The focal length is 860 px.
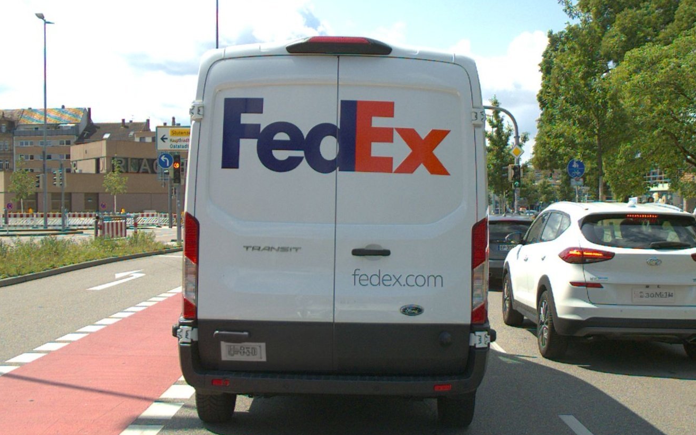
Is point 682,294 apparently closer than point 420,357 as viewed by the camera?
No

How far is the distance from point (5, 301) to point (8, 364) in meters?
5.70

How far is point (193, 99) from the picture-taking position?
520 centimetres

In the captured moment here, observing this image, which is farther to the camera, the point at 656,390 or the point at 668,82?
the point at 668,82

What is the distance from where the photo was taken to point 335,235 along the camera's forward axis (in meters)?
5.25

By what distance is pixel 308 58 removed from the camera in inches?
211

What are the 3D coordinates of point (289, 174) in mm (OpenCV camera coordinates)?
(-357, -253, 5264)

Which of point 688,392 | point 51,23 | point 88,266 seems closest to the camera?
point 688,392

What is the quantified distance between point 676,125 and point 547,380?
79.3ft

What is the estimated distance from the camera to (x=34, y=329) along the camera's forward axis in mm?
10807

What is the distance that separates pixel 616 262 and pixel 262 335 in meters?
4.63

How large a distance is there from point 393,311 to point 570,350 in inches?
179

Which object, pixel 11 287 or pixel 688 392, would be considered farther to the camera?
pixel 11 287

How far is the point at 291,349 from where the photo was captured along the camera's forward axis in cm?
520

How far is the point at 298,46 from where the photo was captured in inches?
206

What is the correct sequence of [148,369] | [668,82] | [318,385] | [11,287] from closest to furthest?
[318,385]
[148,369]
[11,287]
[668,82]

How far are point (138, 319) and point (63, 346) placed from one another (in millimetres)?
2298

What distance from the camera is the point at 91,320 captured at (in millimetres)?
11617

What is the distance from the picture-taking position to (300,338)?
528cm

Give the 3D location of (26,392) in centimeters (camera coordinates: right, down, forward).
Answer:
(-266, 138, 714)

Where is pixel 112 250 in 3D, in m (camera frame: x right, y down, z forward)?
(-6.57, 0.86, 24.04)

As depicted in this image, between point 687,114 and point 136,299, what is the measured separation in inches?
943

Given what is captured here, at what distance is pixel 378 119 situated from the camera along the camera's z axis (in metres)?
5.29
